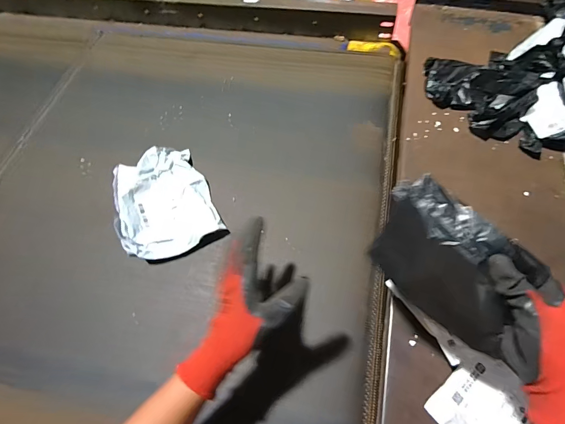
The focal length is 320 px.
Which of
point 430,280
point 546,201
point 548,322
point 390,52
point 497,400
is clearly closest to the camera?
point 548,322

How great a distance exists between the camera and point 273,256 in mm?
544

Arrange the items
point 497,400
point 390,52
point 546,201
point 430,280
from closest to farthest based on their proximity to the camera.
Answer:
point 430,280
point 497,400
point 546,201
point 390,52

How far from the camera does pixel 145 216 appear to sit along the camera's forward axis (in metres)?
0.601

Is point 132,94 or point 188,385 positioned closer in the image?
point 188,385

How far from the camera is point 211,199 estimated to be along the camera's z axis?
60.8 centimetres

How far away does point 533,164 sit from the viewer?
0.566 m

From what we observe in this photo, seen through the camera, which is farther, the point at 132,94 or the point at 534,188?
the point at 132,94

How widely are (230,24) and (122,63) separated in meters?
0.312

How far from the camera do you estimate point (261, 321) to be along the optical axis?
352 mm

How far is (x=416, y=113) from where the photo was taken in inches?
25.78

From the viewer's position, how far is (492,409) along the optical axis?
1.285 ft

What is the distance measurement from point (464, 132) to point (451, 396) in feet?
1.563

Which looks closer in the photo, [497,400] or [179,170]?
[497,400]

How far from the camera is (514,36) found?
2.445 ft

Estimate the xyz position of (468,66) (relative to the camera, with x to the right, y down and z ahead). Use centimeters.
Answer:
(40.5, -31.5, 65.9)

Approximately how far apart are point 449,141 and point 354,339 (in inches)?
16.40

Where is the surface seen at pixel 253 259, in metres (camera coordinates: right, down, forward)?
(-0.033, 0.057, 0.385)

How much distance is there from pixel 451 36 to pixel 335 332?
76.4 centimetres

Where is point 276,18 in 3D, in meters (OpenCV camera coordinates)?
(-0.013, -0.500, 0.823)

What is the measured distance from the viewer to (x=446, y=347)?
0.403 metres

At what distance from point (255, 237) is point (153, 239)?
27.3cm

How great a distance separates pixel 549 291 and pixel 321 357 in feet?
1.006
